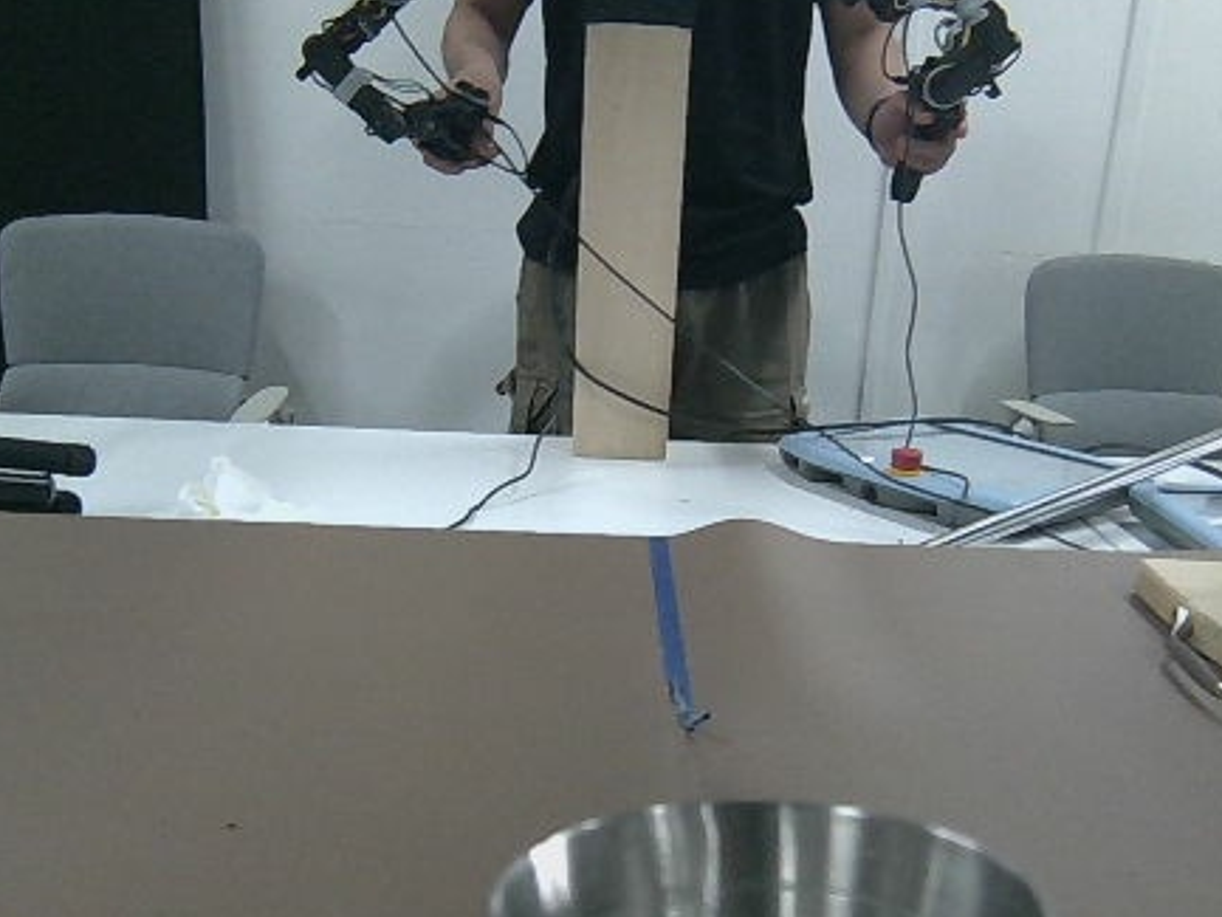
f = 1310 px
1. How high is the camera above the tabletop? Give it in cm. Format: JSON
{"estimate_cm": 21.3}
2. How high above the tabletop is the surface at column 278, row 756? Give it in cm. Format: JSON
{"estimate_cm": 0.0}
